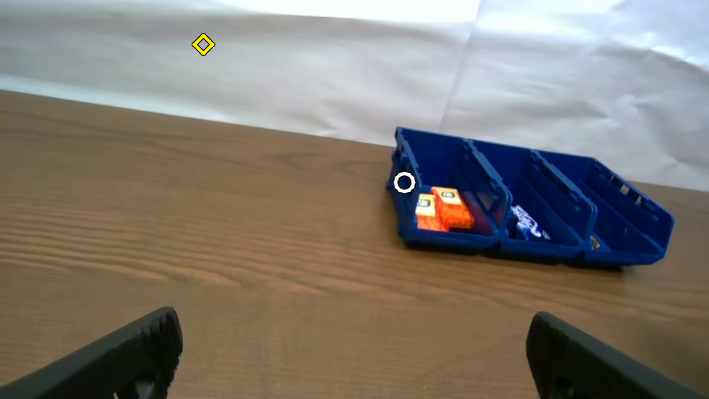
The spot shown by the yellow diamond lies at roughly 522 mm from the camera.
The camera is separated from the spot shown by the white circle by 413 mm.
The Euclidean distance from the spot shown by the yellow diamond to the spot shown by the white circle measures 362 mm.
